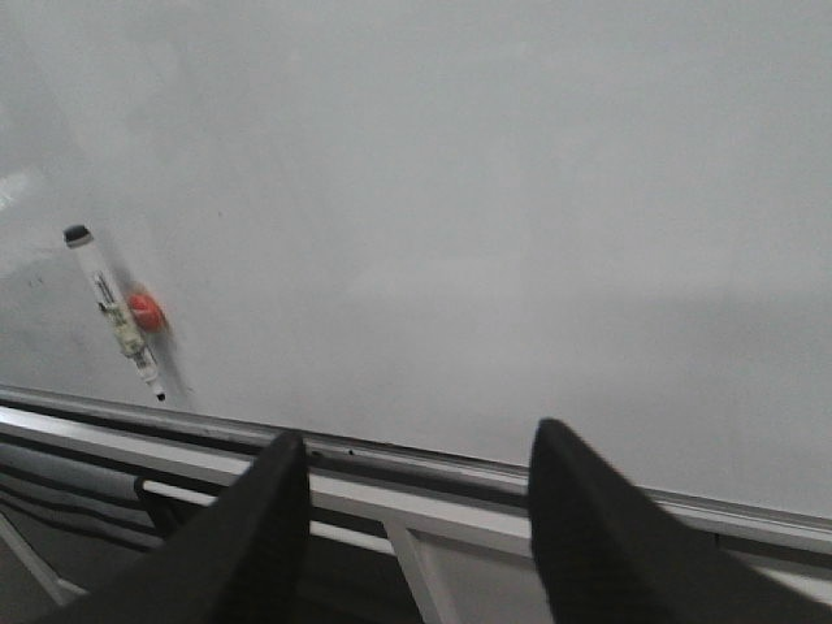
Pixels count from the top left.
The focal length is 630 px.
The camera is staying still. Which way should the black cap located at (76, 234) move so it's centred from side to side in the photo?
Right
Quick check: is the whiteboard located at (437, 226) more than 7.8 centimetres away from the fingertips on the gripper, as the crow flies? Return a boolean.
True
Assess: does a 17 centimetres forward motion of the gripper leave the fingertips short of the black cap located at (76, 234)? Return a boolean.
True
